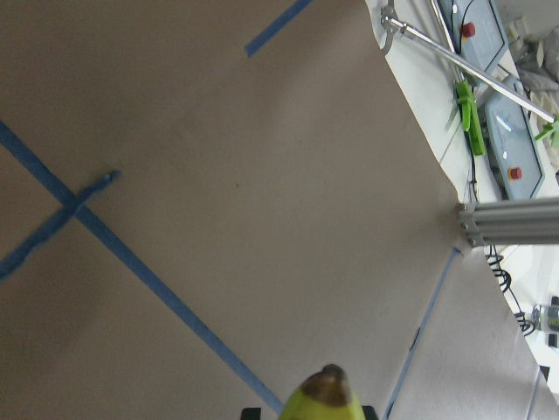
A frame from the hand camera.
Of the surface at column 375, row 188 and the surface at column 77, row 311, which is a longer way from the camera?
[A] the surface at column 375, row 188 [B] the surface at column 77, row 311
A
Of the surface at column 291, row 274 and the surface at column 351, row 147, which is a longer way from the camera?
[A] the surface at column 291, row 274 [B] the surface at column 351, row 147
B
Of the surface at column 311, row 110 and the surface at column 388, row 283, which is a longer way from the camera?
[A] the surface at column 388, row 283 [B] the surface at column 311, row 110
A
